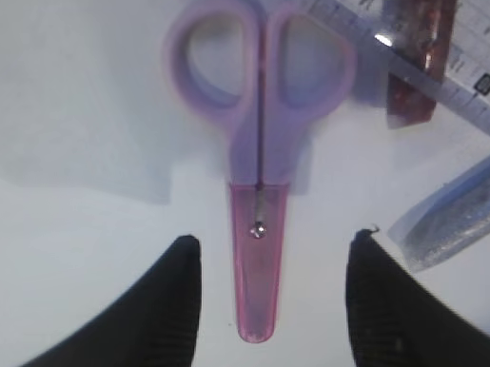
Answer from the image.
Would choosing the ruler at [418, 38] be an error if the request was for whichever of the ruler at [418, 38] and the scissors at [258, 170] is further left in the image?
yes

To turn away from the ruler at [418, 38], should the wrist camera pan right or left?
left

